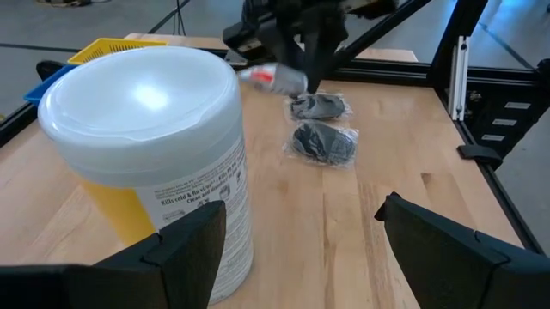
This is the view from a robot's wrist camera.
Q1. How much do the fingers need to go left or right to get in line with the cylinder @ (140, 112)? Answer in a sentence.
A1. The side offset from the fingertips to the cylinder @ (140, 112) works out to 8.0 centimetres left.

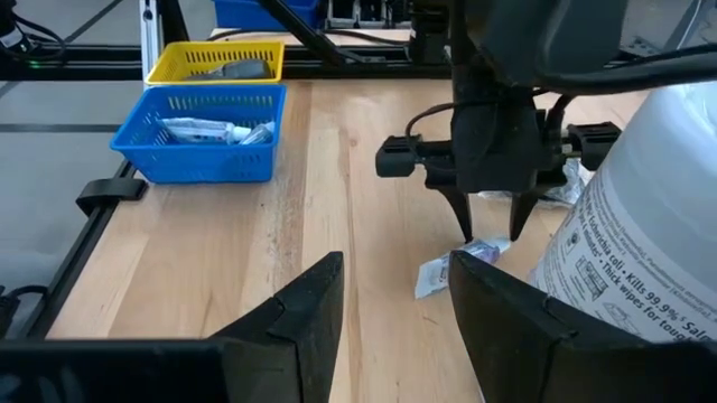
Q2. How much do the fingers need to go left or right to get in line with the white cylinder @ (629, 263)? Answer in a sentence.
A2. The side offset from the fingertips to the white cylinder @ (629, 263) works out to 7.5 centimetres right.

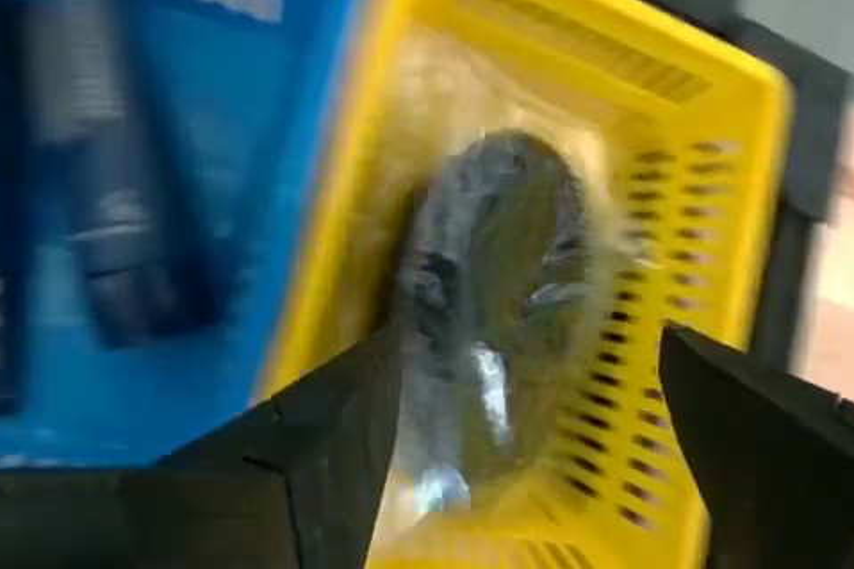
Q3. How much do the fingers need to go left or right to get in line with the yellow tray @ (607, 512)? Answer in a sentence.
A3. The side offset from the fingertips to the yellow tray @ (607, 512) works out to 2.9 centimetres right.

